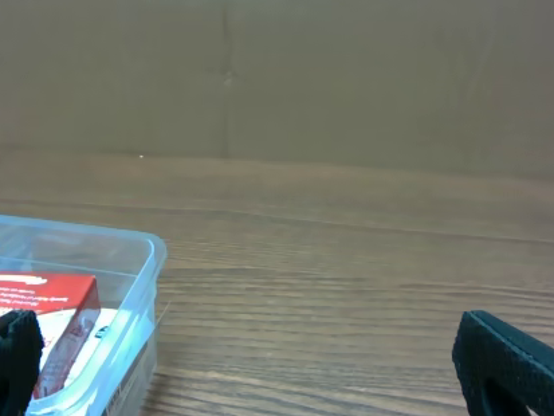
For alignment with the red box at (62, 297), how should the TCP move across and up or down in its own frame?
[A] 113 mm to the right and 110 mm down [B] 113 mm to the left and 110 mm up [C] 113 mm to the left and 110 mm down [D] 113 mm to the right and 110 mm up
C
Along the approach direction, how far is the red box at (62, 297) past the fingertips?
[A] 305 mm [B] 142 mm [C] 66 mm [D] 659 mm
B
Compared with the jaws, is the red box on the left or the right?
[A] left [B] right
A
